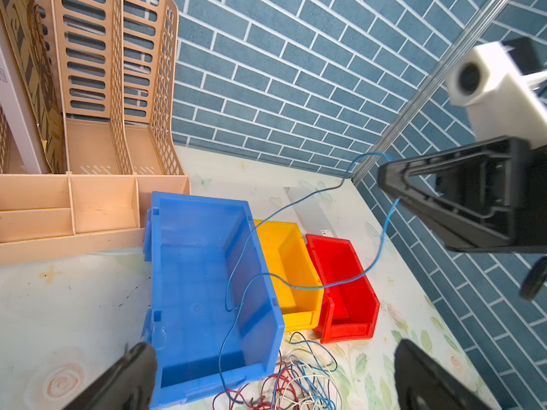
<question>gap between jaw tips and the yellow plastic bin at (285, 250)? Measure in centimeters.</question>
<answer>41.6 centimetres.</answer>
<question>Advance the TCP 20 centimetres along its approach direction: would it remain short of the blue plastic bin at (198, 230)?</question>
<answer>Yep.</answer>
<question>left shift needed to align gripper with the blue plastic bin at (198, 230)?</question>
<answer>Yep.</answer>
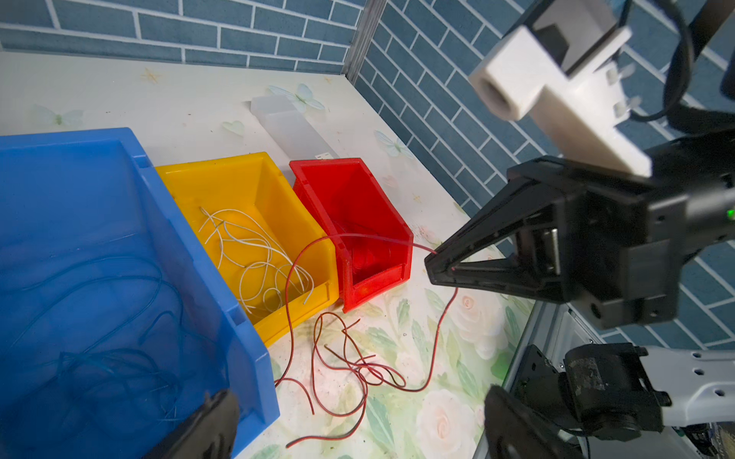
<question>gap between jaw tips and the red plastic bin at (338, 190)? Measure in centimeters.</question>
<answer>32.7 centimetres.</answer>
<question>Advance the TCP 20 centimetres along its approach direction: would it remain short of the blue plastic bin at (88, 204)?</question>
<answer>Nope.</answer>
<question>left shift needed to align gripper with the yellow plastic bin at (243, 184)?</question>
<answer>Yep.</answer>
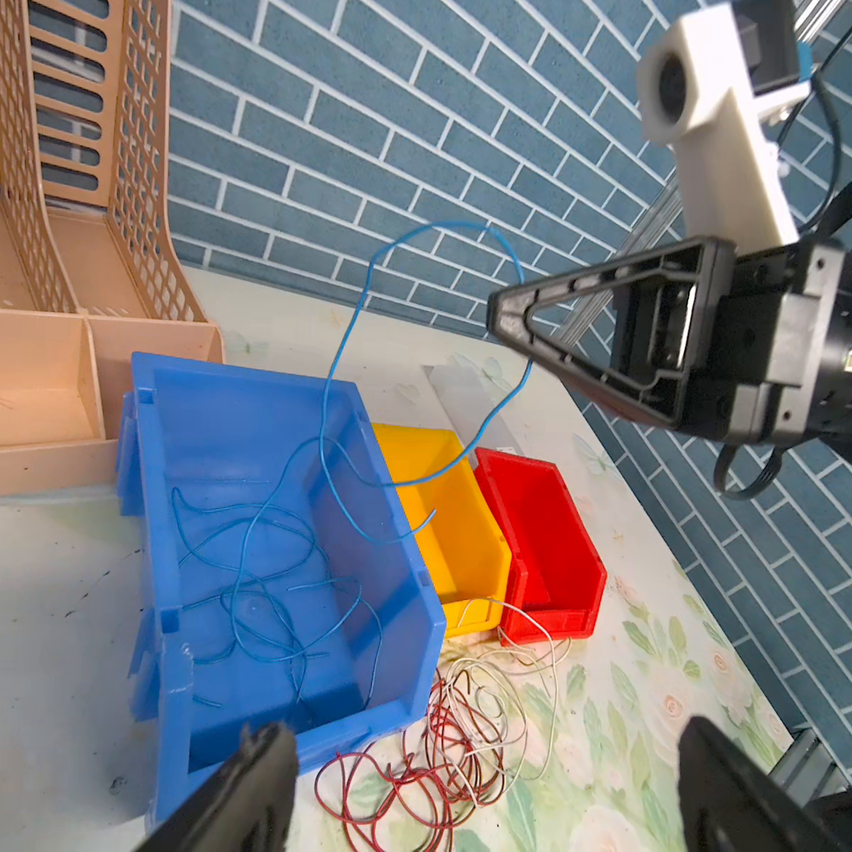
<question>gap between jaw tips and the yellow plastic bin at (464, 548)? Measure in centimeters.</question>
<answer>36.2 centimetres.</answer>
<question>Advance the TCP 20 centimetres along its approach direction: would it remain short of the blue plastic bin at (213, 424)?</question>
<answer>Yep.</answer>
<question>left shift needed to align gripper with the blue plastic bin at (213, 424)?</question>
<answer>Yep.</answer>
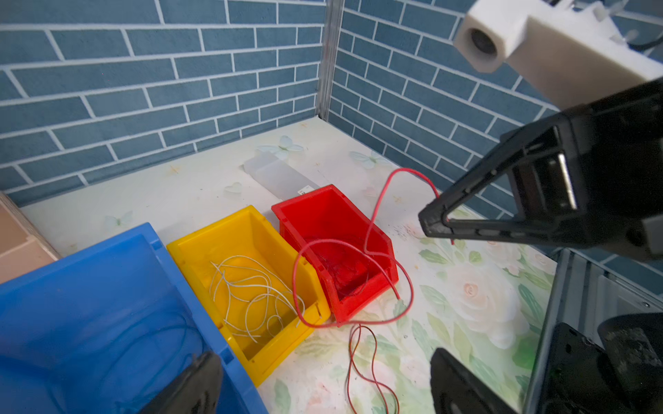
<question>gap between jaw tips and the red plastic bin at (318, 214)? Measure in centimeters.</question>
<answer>31.9 centimetres.</answer>
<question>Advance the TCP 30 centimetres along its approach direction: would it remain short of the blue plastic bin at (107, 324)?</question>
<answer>Nope.</answer>
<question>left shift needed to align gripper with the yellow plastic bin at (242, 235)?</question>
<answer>Yep.</answer>
